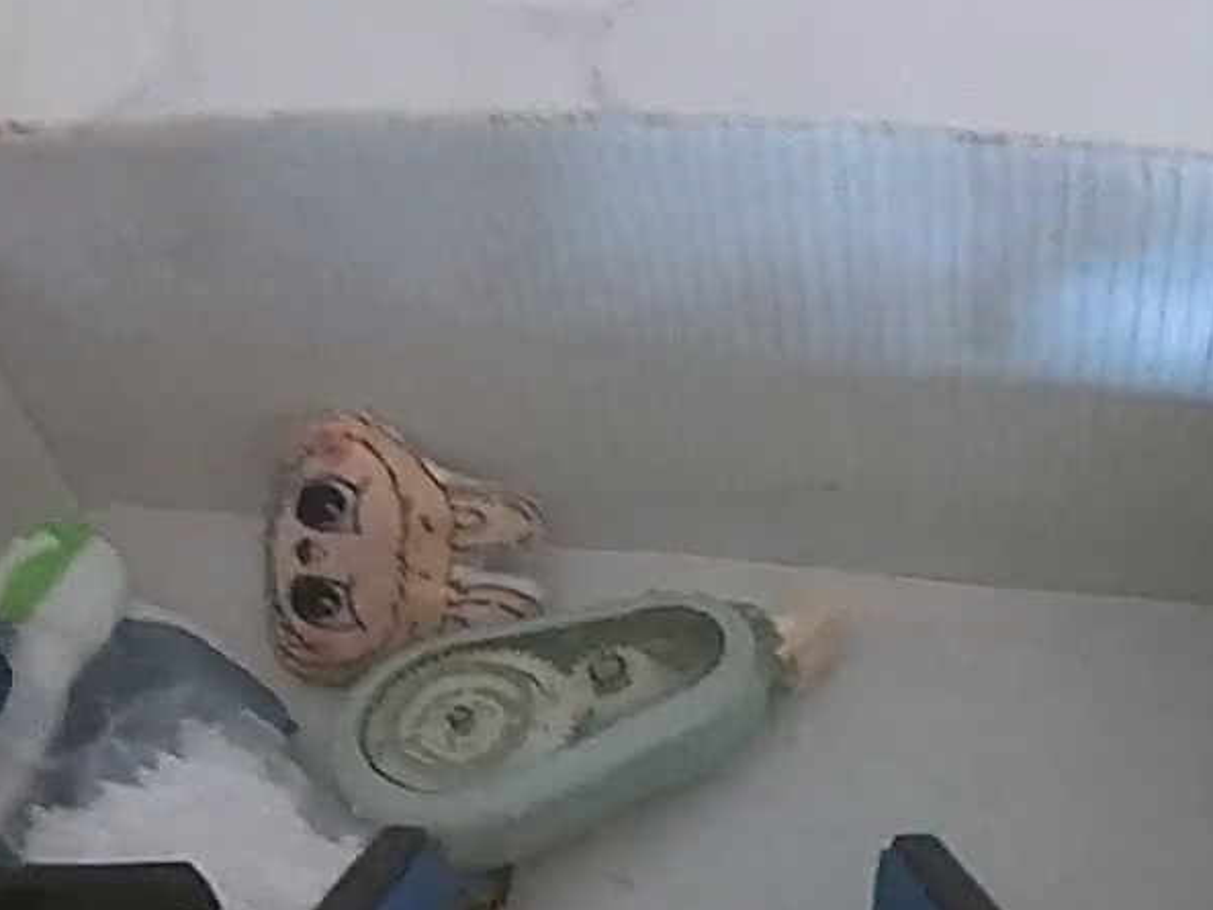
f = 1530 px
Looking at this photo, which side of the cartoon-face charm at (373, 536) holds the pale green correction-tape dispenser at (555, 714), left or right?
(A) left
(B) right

B

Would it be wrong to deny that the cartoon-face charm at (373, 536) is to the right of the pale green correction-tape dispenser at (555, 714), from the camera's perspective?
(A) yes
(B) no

B

